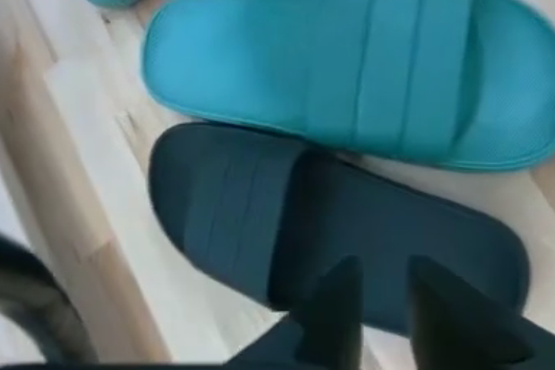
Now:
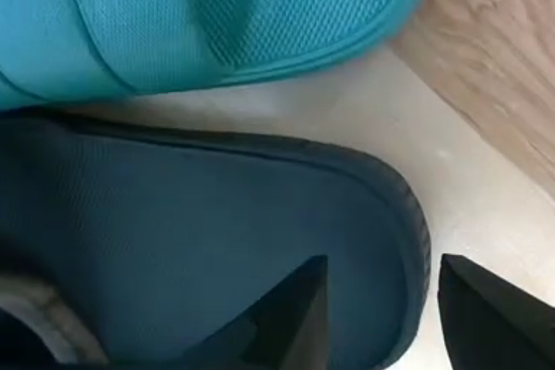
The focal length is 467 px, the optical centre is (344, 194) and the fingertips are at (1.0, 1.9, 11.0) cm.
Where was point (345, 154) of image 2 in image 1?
[493, 224]
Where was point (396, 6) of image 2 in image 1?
[543, 153]
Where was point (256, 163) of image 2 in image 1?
[446, 212]
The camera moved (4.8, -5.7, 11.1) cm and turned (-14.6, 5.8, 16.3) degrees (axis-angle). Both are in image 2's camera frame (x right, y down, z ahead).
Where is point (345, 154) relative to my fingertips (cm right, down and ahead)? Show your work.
In image 1: (493, 224)
Lens distortion: small
With the camera's turn undone = (493, 224) rotated by (14.6, -5.8, -16.3) degrees = (431, 69)
Shift in x = 431 - 345 = 86 px
Pixels from centre = 431 - 344 = 87 px
Depth = (focal length * move right - pixels from centre * move ahead) / shift = (467 * 4.8 - 87 * 11.1) / 86 = (2241.6 - 965.7) / 86 = 1275.9 / 86 = 14.8 cm
Right of the camera = (x - centre x) * depth / focal length = (345 - 344) * 14.8 / 467 = 0.0 cm
Down from the camera = (y - centre y) * depth / focal length = (154 - 194) * 14.8 / 467 = -1.3 cm
From the fingertips = (right, down, depth) - fingertips = (0.0, -1.3, 14.8) - (1.0, 1.9, 11.0) = (-1.0, -3.2, 3.8) cm
Between the fingers? no
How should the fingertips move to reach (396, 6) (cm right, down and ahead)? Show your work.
In image 1: (543, 153)
Lens distortion: small
With the camera's turn undone = (543, 153) rotated by (14.6, -5.8, -16.3) degrees = (464, -18)
Shift in x = 464 - 396 = 68 px
Pixels from centre = 464 - 344 = 120 px
Depth = (focal length * move right - pixels from centre * move ahead) / shift = (467 * 4.8 - 120 * 11.1) / 68 = (2241.6 - 1332) / 68 = 909.6 / 68 = 13.4 cm
Right of the camera = (x - centre x) * depth / focal length = (396 - 344) * 13.4 / 467 = 1.5 cm
Down from the camera = (y - centre y) * depth / focal length = (6 - 194) * 13.4 / 467 = -5.4 cm
From the fingertips = (right, down, depth) - fingertips = (1.5, -5.4, 13.4) - (1.0, 1.9, 11.0) = (0.5, -7.3, 2.4) cm
Between the fingers? no
